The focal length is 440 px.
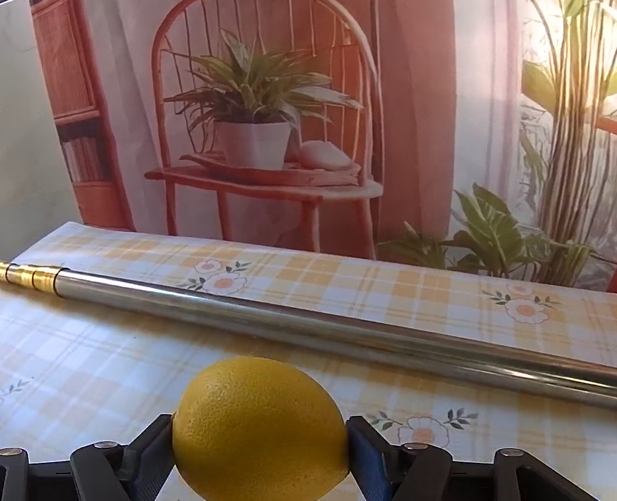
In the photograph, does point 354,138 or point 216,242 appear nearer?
point 216,242

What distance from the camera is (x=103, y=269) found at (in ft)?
1.45

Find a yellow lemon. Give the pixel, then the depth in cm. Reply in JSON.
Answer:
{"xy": [261, 433], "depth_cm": 10.7}

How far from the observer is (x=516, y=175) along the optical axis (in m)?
0.60

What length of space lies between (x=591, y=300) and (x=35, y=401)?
0.49 m

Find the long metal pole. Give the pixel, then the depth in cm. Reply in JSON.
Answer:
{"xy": [341, 332], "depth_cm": 29.3}

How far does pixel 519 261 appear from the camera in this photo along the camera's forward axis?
64.6cm

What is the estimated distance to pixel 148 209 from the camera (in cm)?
91.6

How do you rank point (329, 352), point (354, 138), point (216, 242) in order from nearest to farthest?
point (329, 352) → point (216, 242) → point (354, 138)

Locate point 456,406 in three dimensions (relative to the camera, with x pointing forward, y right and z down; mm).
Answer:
(258, 97, 95)

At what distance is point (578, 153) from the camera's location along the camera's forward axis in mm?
537

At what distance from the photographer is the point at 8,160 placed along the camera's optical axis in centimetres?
108.7

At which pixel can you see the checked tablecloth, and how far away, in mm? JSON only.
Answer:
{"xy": [105, 357], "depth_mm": 314}

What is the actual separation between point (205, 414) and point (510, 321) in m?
0.30

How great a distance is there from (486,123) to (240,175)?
0.43 m

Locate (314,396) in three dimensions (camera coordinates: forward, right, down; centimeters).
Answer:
(11.9, 0.2, 4.1)

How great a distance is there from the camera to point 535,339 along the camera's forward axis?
1.027 feet

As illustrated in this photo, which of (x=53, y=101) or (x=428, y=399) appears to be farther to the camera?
(x=53, y=101)

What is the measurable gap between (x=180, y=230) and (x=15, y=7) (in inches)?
34.28

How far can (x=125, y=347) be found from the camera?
0.32 m
